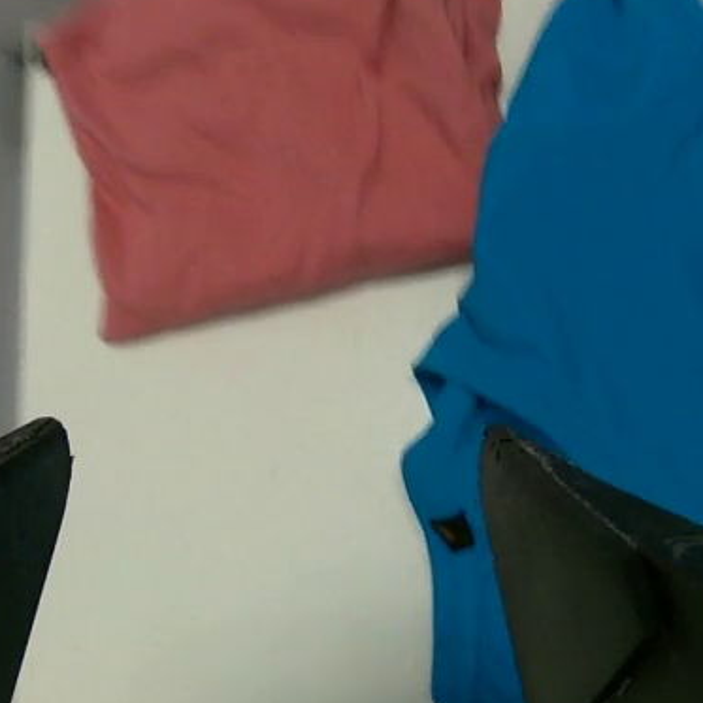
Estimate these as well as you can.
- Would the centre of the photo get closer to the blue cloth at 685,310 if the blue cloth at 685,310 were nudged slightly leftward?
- yes
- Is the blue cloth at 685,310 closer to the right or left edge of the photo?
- right
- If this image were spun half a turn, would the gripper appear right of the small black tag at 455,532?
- yes
